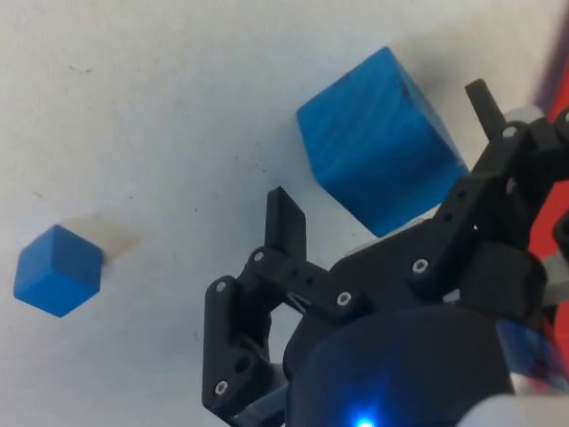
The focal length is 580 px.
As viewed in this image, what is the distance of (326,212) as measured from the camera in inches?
12.33

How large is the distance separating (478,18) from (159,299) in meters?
0.228

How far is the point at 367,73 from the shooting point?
0.242 m

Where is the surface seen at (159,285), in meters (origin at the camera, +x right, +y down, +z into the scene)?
(-0.072, 0.042, 0.339)

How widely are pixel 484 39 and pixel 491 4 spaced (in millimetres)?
16

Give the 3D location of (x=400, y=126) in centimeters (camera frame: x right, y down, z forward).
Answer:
(4.3, -3.2, 21.5)

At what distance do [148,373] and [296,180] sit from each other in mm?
195

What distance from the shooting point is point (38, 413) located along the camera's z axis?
1.379ft

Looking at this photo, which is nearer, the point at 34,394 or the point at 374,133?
the point at 374,133

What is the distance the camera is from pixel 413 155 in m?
0.223

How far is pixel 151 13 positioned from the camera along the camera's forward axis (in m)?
0.225

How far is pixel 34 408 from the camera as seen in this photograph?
1.363 ft

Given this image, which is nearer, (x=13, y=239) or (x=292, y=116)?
(x=292, y=116)

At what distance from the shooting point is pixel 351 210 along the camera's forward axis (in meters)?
0.241

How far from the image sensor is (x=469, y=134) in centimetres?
28.7

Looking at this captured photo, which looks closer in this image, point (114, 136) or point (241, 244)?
point (114, 136)

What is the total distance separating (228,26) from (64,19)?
0.061 metres

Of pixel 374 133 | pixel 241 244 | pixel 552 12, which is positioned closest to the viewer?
pixel 374 133

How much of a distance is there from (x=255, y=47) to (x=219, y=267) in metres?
0.139

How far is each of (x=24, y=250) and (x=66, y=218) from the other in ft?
0.100

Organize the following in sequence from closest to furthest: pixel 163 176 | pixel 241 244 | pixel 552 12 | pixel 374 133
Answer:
1. pixel 374 133
2. pixel 552 12
3. pixel 163 176
4. pixel 241 244

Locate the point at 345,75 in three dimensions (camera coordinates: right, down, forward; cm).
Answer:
(2.6, -5.9, 25.2)

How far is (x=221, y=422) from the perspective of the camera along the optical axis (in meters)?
0.470
